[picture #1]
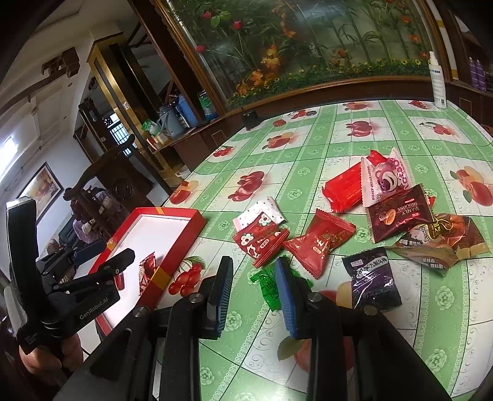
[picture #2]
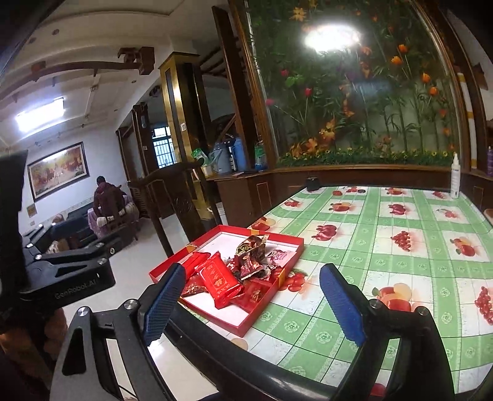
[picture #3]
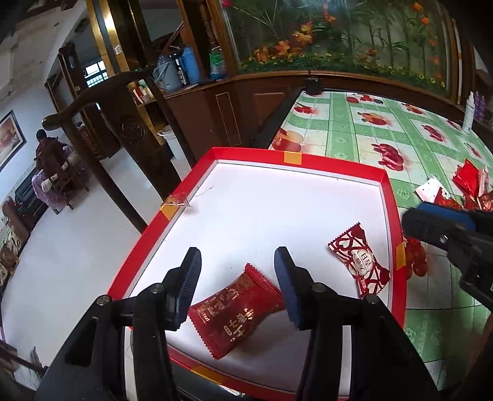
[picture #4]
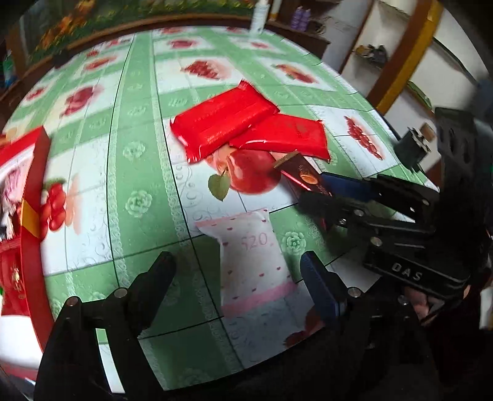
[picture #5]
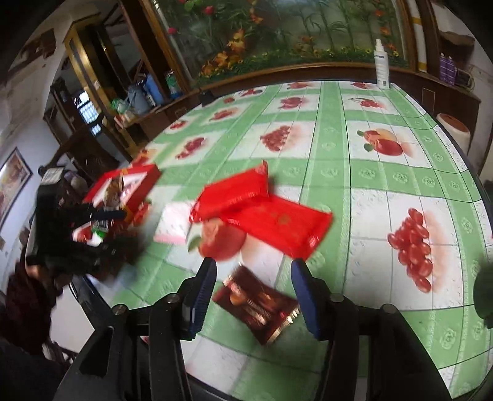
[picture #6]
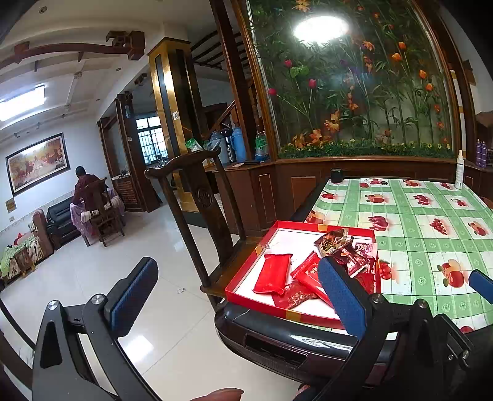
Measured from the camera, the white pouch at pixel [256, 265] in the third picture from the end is thirteen centimetres away.
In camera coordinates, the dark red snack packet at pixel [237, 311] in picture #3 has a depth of thirteen centimetres.
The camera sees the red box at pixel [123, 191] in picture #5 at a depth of thirty-two centimetres.
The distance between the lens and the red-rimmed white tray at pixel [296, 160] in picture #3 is twenty-five centimetres.
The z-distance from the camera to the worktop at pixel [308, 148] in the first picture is thirty-six centimetres.
